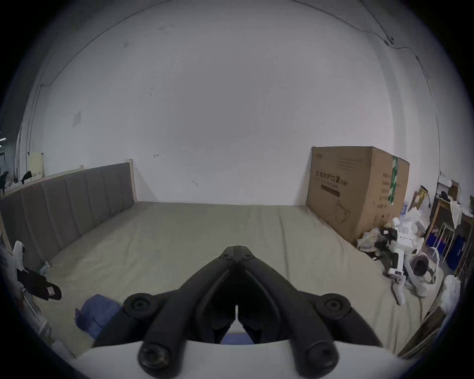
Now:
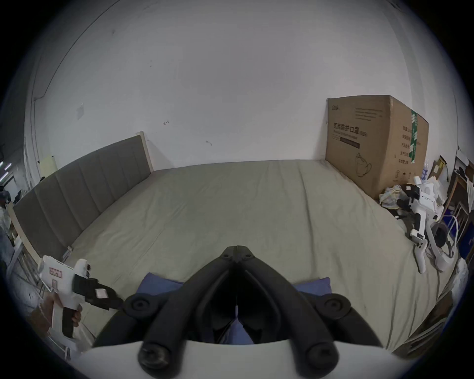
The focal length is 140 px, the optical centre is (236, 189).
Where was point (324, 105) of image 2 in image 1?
[308, 153]
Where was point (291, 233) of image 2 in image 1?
hidden
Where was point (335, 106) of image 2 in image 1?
[319, 155]
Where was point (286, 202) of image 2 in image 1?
[266, 250]
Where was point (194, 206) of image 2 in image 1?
[176, 248]
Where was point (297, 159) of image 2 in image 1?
[278, 204]
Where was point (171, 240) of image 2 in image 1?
[154, 280]
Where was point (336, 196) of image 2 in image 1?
[314, 243]
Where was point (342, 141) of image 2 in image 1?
[323, 188]
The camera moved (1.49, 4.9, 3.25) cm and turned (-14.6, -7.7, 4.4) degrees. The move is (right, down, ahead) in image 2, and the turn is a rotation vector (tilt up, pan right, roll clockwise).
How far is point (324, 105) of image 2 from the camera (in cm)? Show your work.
Same point in image 1: (308, 153)
Lens distortion: too large to triangulate
Depth by eye ≈ 78.7 cm
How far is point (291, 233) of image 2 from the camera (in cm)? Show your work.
Same point in image 1: hidden, so can't triangulate
Depth by eye ≈ 38.7 cm
